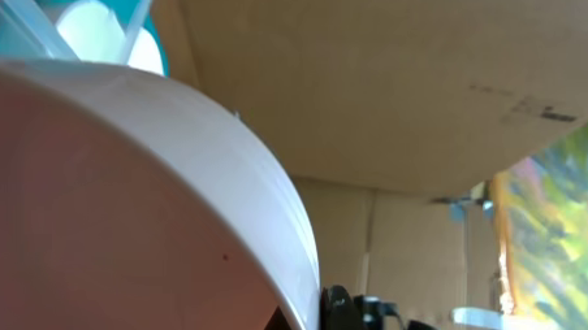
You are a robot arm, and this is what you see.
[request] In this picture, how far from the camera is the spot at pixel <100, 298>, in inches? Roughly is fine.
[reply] 5 in
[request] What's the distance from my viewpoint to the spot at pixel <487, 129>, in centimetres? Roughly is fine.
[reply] 85 cm
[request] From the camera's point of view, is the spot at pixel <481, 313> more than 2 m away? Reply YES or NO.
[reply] NO
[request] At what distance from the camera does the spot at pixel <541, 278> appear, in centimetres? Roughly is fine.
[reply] 135 cm
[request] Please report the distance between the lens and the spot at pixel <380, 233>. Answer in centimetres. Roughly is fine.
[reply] 132 cm
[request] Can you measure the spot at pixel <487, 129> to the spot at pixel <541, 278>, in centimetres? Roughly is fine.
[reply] 79 cm
